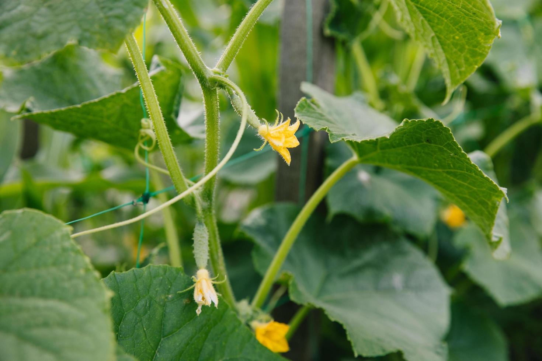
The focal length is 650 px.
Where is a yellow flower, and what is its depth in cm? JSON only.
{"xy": [280, 136], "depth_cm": 45.8}
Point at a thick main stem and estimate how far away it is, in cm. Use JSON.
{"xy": [211, 189], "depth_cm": 50.7}
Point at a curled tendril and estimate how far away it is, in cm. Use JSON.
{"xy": [146, 135], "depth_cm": 60.3}
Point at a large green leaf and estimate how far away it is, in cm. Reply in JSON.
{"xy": [407, 153], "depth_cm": 54.8}
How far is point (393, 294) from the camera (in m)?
0.706
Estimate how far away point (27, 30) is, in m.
0.406
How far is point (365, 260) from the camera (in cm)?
73.4
